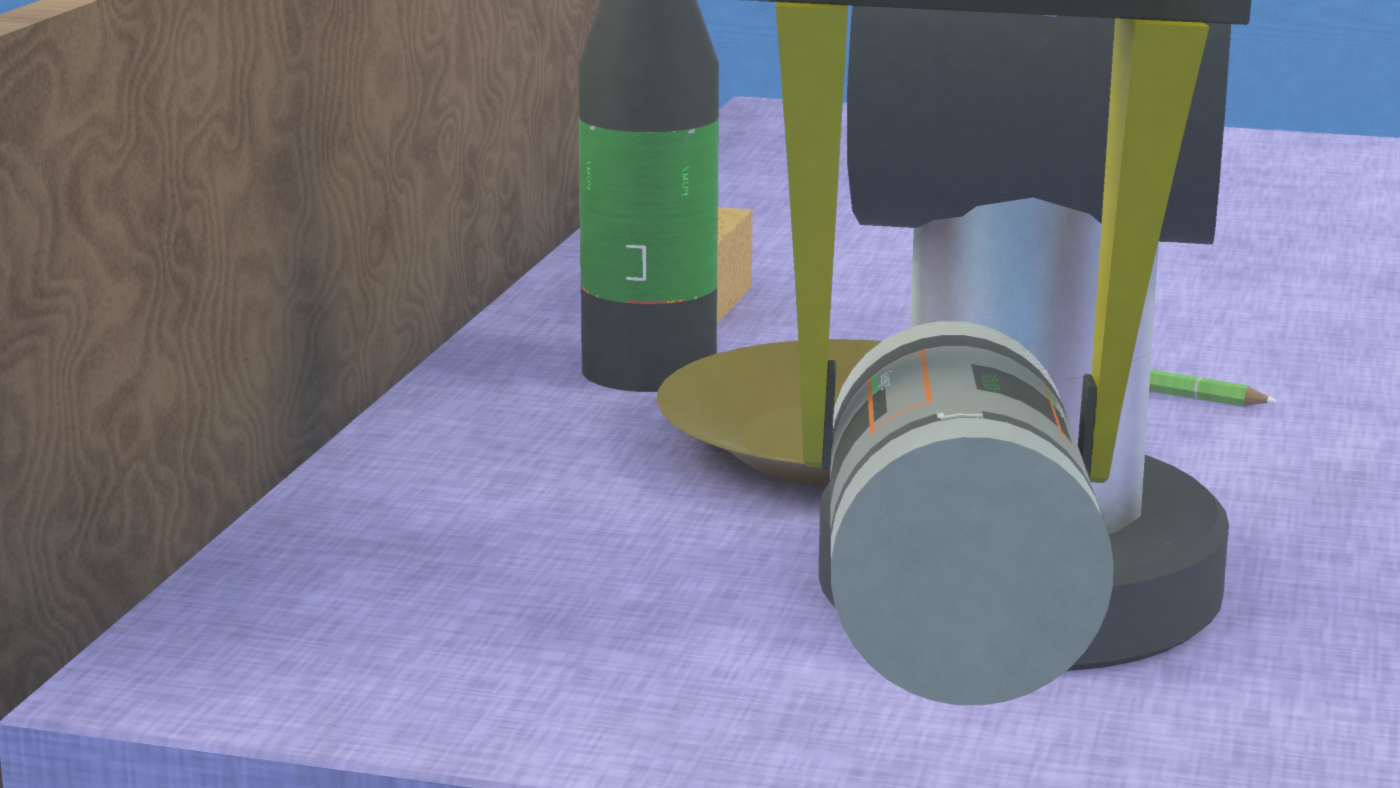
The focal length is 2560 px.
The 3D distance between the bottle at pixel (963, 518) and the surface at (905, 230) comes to 86.2 cm.
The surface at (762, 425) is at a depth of 105.6 cm.
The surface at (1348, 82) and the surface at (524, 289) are 368.4 cm apart.
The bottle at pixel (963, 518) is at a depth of 50.5 cm.
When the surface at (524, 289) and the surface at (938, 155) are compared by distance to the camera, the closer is the surface at (938, 155).
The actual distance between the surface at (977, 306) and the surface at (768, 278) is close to 44.0 cm.
